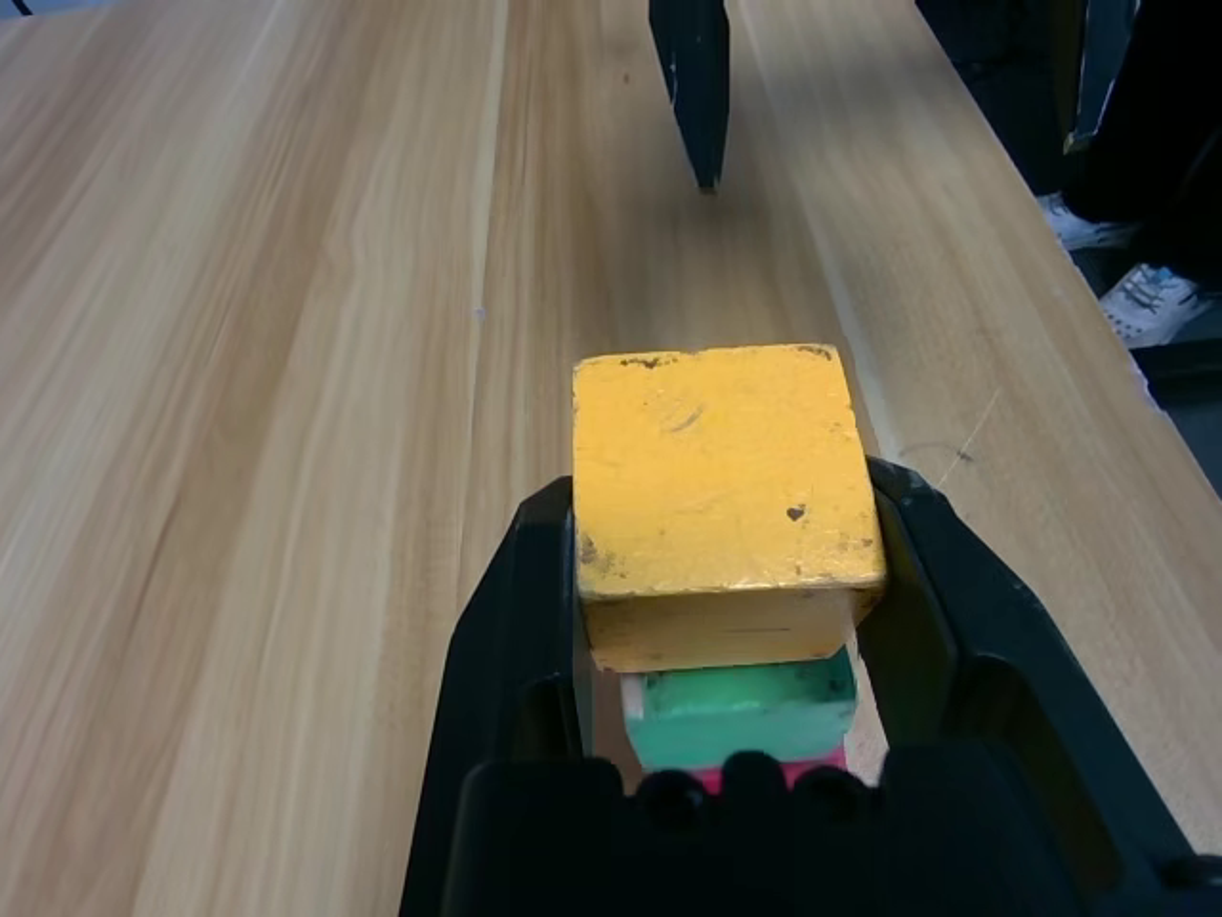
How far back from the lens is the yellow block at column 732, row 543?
0.099 m
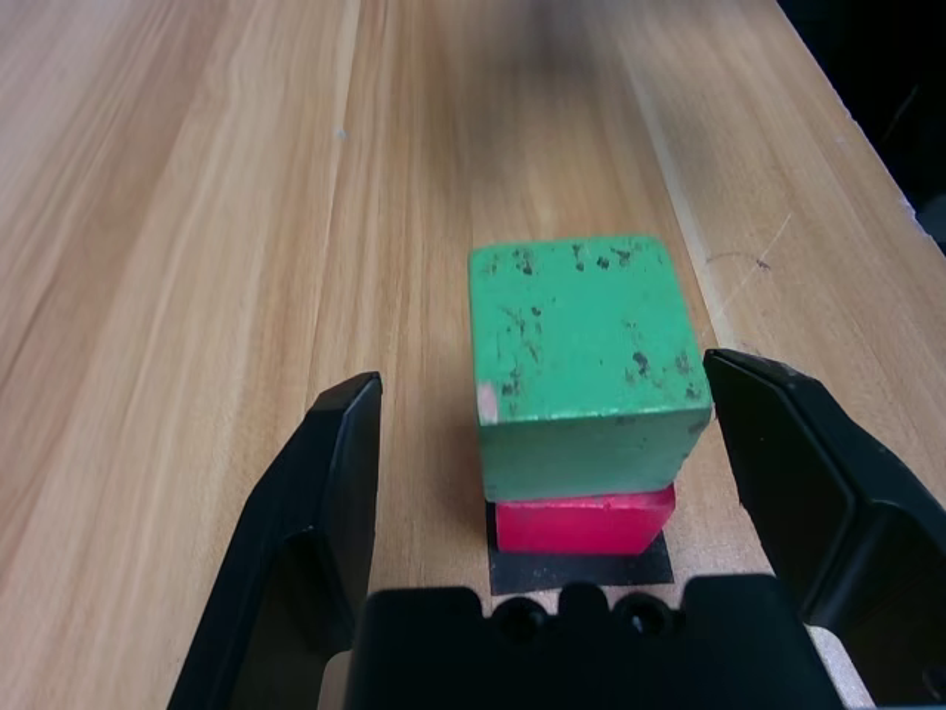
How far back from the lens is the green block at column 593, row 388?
0.100 m
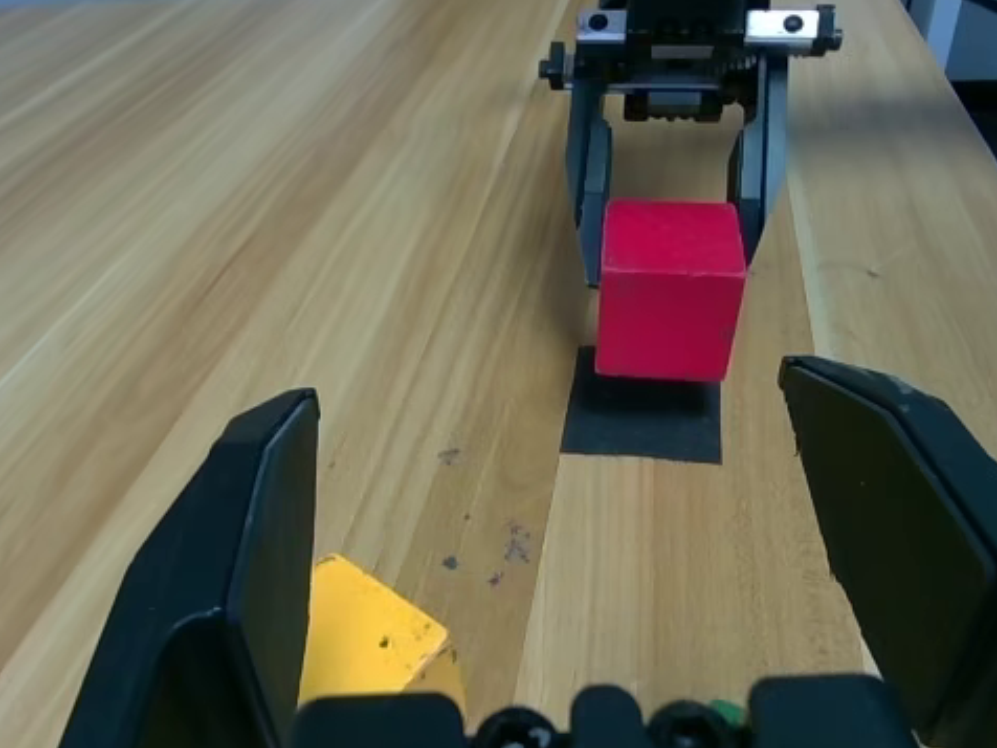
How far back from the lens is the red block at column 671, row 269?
0.233 m
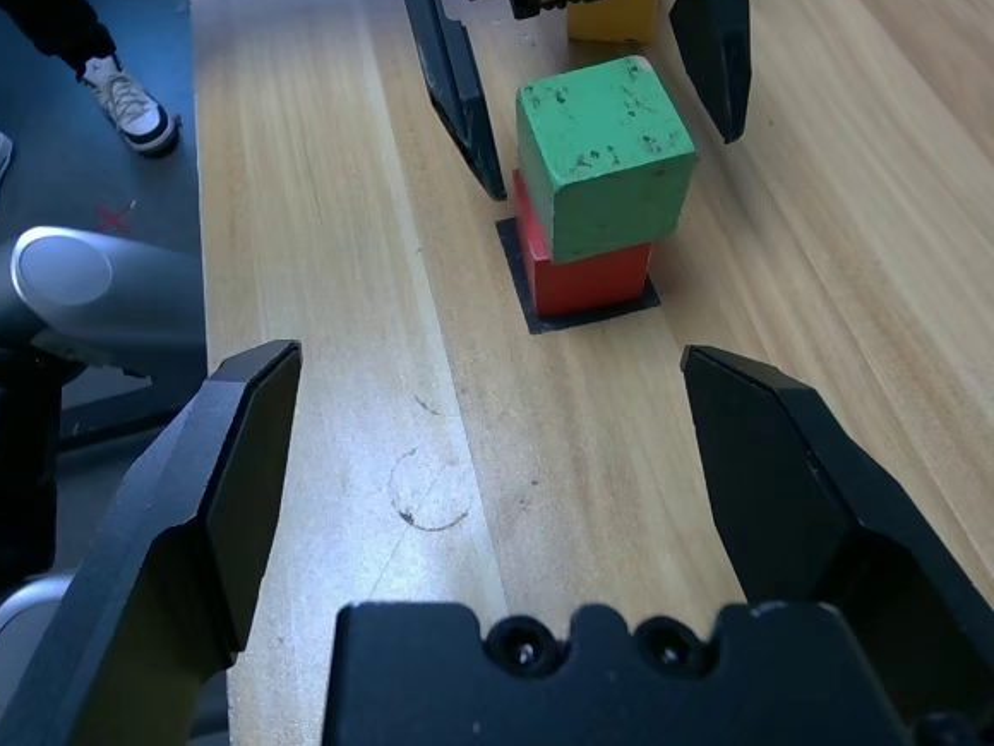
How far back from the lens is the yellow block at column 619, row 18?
0.298 m
